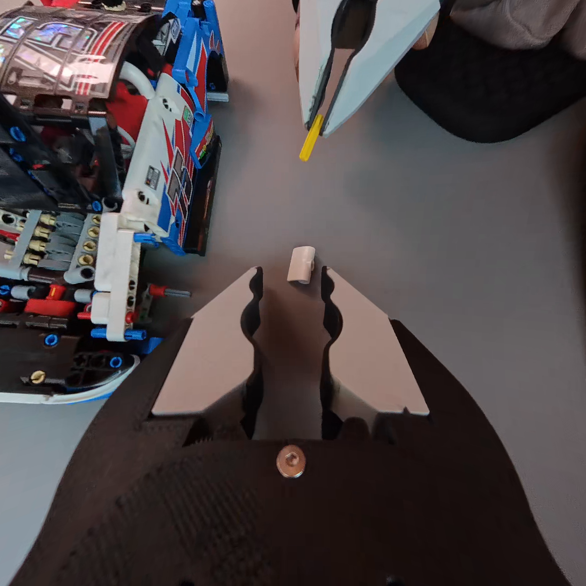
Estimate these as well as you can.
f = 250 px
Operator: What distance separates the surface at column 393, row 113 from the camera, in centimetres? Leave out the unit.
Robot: 20.6
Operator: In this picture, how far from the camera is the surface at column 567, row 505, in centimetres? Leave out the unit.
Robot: 12.8
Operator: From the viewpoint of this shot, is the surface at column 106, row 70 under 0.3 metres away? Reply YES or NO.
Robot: YES
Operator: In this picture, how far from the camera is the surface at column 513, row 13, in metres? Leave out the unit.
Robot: 0.166
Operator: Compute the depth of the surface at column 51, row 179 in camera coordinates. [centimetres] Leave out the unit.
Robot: 10.4
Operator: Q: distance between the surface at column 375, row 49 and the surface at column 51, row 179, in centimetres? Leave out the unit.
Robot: 14.8
